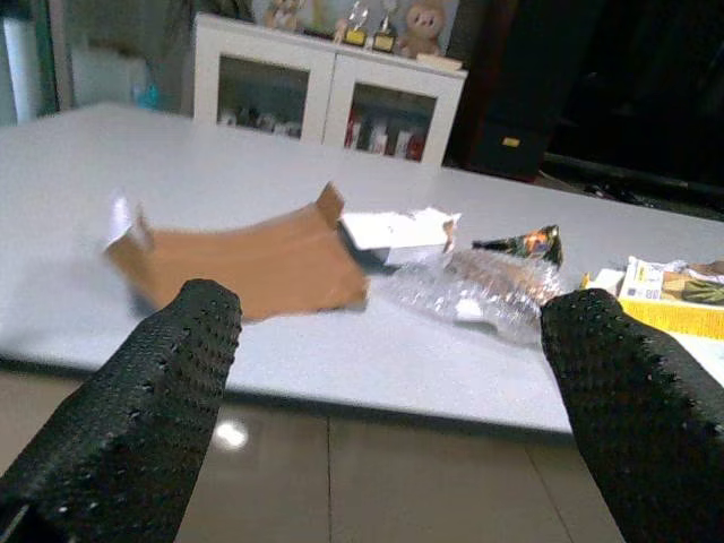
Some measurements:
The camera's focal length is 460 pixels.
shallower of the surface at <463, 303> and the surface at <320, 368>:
the surface at <320, 368>
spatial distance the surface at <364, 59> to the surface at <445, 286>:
102 centimeters
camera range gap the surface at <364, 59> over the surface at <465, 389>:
92 centimeters
